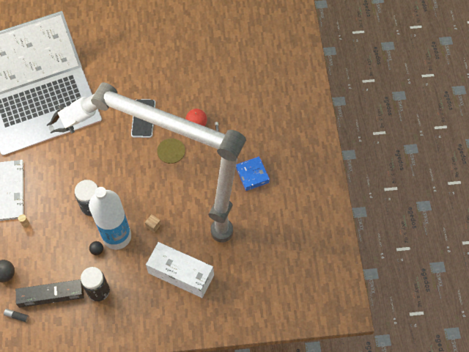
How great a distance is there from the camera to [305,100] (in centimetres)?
265.4

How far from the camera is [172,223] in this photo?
2.462m

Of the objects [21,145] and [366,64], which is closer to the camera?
[21,145]

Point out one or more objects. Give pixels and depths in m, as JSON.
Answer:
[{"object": "bottle", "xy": [110, 218], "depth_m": 2.227}, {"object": "laptop", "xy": [38, 82], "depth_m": 2.683}]

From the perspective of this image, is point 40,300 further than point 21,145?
No

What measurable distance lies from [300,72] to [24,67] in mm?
913

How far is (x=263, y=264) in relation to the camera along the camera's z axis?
2400 millimetres

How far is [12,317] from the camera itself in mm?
2323

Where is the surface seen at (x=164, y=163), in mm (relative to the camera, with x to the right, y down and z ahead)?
(-222, -38, 2554)

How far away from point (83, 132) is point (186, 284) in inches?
25.46

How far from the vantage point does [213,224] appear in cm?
242.1

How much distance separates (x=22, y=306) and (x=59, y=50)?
0.851 m

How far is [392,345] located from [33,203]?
1534 millimetres

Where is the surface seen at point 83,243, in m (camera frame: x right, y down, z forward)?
(-0.458, 0.203, 2.437)

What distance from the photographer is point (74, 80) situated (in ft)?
8.805

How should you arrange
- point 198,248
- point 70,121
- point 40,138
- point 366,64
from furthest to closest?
point 366,64, point 40,138, point 198,248, point 70,121

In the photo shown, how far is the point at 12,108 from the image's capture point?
2.637 metres

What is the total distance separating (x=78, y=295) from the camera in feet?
7.655
